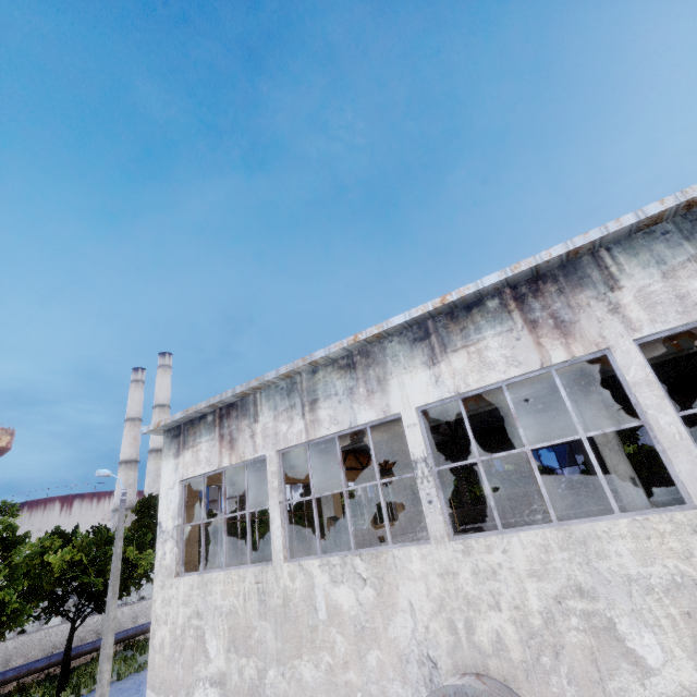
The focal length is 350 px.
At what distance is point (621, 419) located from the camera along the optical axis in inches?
702

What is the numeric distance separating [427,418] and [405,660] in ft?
18.4

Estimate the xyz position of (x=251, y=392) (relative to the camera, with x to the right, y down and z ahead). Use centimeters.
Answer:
(-292, 132, 1043)

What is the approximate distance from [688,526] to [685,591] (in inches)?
34.1

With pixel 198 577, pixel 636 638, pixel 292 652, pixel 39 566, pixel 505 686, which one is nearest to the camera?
pixel 636 638

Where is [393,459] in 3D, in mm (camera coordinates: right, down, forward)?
(3455, 8450, 26641)

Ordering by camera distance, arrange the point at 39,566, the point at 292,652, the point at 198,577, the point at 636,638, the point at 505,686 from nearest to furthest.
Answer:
the point at 636,638, the point at 505,686, the point at 292,652, the point at 198,577, the point at 39,566

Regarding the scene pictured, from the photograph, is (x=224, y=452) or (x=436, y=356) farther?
(x=224, y=452)

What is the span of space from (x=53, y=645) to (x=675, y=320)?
124ft

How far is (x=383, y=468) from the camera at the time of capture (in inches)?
977

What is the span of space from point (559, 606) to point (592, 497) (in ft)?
60.2

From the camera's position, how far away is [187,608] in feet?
30.8

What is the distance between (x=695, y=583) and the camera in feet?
15.8

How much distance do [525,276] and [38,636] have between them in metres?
36.1

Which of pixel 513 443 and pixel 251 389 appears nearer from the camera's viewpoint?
pixel 251 389

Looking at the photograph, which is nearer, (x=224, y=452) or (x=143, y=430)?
(x=224, y=452)

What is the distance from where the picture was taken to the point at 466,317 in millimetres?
7695

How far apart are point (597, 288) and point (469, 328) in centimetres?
238

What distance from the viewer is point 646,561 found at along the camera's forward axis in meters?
5.13

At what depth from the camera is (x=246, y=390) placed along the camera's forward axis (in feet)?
33.5

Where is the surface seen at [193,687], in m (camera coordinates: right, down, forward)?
(-3.81, 8.34, 8.56)

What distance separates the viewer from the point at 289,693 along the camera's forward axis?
730 centimetres

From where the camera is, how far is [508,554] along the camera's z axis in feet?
19.8
